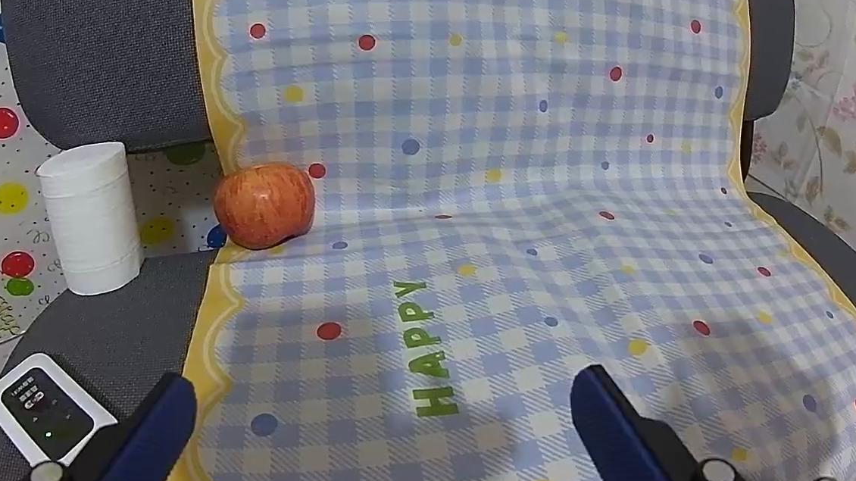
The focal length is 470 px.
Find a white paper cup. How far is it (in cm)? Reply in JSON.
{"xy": [91, 219], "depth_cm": 29.4}
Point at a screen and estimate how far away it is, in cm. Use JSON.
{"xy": [40, 408], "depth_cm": 20.8}
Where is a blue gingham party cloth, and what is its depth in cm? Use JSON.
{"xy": [498, 207], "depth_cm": 42.3}
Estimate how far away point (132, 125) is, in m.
0.327
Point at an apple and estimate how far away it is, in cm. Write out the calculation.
Position in the image: (265, 205)
Endpoints: (216, 218), (314, 193)
Size in pixels = √((314 − 216)² + (218 − 193)²) = 101 px
Real size ≈ 8.0 cm
Distance from the camera = focal length × real size ÷ size in pixels = 470 × 8.0 ÷ 101 = 37.2 cm
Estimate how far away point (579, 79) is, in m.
0.391
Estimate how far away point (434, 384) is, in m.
0.255
